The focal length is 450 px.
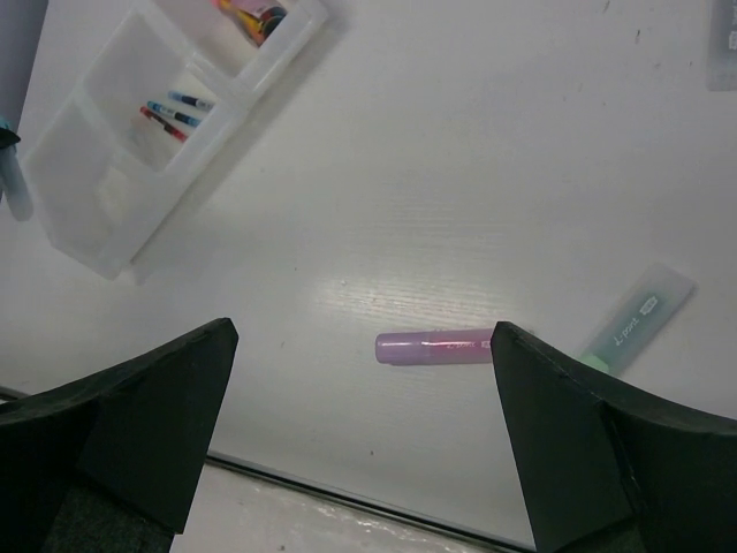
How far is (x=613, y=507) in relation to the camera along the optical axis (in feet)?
0.23

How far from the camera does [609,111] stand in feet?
1.08

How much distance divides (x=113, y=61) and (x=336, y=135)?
283mm

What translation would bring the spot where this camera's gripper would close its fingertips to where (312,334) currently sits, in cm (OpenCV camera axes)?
(-5.3, 3.5, 25.3)

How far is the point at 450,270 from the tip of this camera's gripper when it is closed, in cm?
22.0

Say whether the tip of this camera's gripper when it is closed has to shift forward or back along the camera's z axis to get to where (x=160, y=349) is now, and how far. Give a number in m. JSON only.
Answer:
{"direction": "back", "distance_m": 0.037}

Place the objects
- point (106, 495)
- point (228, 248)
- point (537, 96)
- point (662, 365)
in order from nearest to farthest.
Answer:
point (106, 495) < point (662, 365) < point (537, 96) < point (228, 248)

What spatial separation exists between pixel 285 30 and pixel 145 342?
35.4 centimetres

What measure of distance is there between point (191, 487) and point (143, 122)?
54.0 cm

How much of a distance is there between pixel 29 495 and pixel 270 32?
0.46 m

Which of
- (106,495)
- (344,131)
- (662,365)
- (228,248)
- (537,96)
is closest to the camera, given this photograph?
(106,495)

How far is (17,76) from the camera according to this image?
719 mm

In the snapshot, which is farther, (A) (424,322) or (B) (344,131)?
(B) (344,131)

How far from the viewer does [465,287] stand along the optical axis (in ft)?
1.15

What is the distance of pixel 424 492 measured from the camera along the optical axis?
0.34 metres

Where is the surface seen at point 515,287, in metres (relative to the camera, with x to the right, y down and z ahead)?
(0.101, 0.011, 0.335)

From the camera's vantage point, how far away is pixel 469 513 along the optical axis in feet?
1.06

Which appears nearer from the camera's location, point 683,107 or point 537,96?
point 683,107

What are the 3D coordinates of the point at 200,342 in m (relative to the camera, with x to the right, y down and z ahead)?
(-0.049, 0.019, 0.124)

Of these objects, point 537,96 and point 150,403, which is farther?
point 537,96

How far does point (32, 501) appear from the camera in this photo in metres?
0.07

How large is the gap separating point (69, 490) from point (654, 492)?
0.290 ft

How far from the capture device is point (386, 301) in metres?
0.38

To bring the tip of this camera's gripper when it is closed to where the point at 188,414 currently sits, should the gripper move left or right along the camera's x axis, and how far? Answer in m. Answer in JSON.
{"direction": "left", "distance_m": 0.043}

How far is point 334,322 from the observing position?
39.5 centimetres

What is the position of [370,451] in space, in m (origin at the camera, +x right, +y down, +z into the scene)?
(-0.007, 0.142, 0.361)

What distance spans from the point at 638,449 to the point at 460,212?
309 mm
